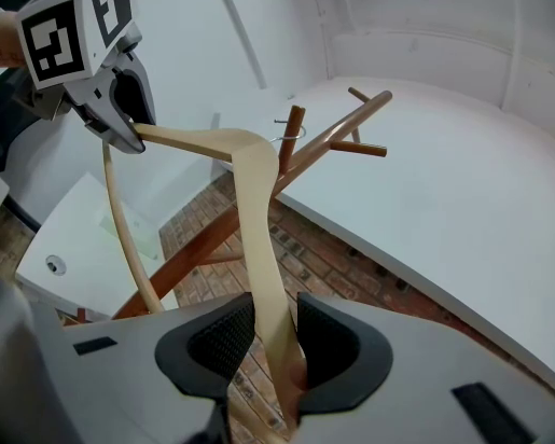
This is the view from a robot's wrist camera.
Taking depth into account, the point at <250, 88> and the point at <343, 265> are 1.341 m apart.
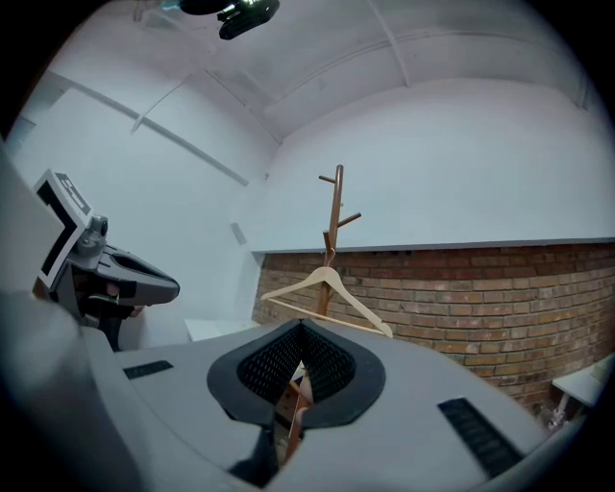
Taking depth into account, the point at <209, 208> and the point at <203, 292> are 0.717 m apart.
